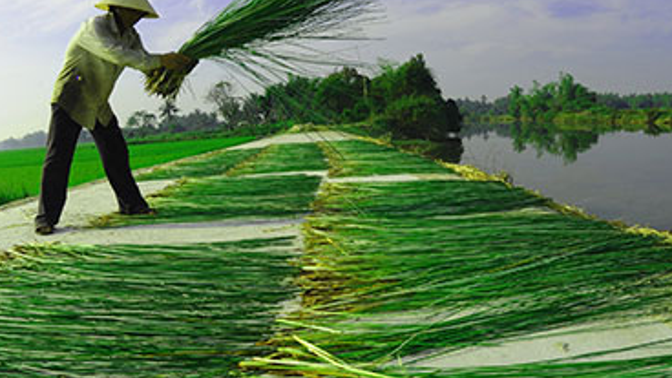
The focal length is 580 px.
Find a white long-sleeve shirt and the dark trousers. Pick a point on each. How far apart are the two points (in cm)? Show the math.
White long-sleeve shirt: at (97, 68), depth ≈ 367.4 cm
Dark trousers: at (66, 154), depth ≈ 367.2 cm
Offset across the image ≈ 57.6 cm
Depth offset = 367.4 - 367.2 = 0.2 cm
Distance = √(offset across the image² + depth offset²) = √(57.6² + 0.2²) = 57.6 cm
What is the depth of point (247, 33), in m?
3.69
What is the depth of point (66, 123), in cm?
365.2
